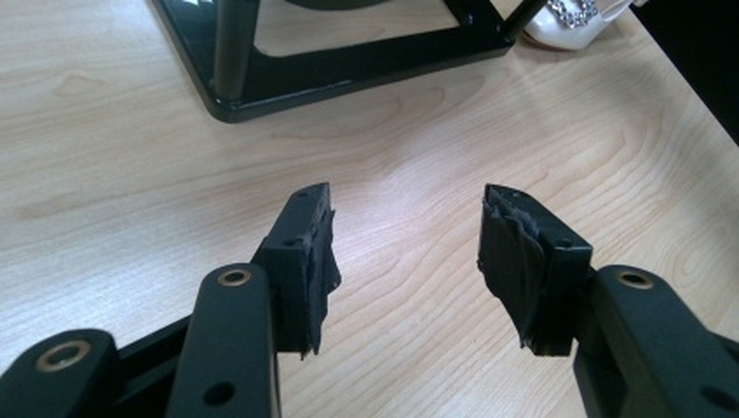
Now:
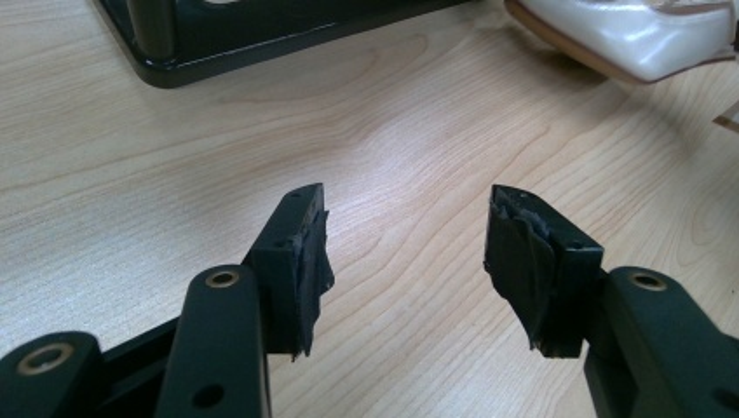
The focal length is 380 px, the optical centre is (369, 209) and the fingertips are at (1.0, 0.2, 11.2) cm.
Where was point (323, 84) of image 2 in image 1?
[356, 126]
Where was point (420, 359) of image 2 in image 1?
[429, 367]
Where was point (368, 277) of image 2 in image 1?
[386, 293]
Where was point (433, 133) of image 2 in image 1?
[446, 173]
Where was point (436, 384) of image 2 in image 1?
[441, 389]
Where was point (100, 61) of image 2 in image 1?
[179, 98]
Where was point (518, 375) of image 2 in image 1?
[512, 388]
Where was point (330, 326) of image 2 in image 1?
[352, 332]
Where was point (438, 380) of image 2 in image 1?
[443, 386]
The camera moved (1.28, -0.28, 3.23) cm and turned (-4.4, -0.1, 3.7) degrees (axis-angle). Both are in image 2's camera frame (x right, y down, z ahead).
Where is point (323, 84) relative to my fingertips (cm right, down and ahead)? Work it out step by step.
Match in image 1: (356, 126)
Lens distortion: small
With the camera's turn undone = (356, 126) rotated by (4.4, 0.1, -3.7) degrees = (350, 96)
Shift in x = 350 - 323 = 27 px
Pixels from centre = 350 - 369 = -19 px
Depth = (focal length * move right - pixels from centre * move ahead) / shift = (380 * 1.28 - (-19) * 3.23) / 27 = (486.4 - (-61.37)) / 27 = 547.77 / 27 = 20.3 cm
Right of the camera = (x - centre x) * depth / focal length = (323 - 369) * 20.3 / 380 = -2.5 cm
Down from the camera = (y - centre y) * depth / focal length = (84 - 209) * 20.3 / 380 = -6.7 cm
Offset = (right, down, depth) - fingertips = (-2.5, -6.7, 20.3) - (1.0, 0.2, 11.2) = (-3.5, -6.9, 9.1) cm
Would closing now pinch that exact spot? no
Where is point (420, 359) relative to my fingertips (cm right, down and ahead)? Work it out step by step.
Match in image 1: (429, 367)
Lens distortion: small
With the camera's turn undone = (429, 367) rotated by (4.4, 0.1, -3.7) degrees = (437, 330)
Shift in y = 330 - 359 = -29 px
Pixels from centre = 330 - 209 = 121 px
Depth = (focal length * move down - pixels from centre * move ahead) / shift = (380 * (-0.28) - 121 * 3.23) / (-29) = (-106.4 - 390.83) / (-29) = -497.23 / (-29) = 17.1 cm
Right of the camera = (x - centre x) * depth / focal length = (420 - 369) * 17.1 / 380 = 2.3 cm
Down from the camera = (y - centre y) * depth / focal length = (359 - 209) * 17.1 / 380 = 6.8 cm
Offset = (right, down, depth) - fingertips = (2.3, 6.8, 17.1) - (1.0, 0.2, 11.2) = (1.3, 6.6, 5.9) cm
Would closing now pinch that exact spot? no
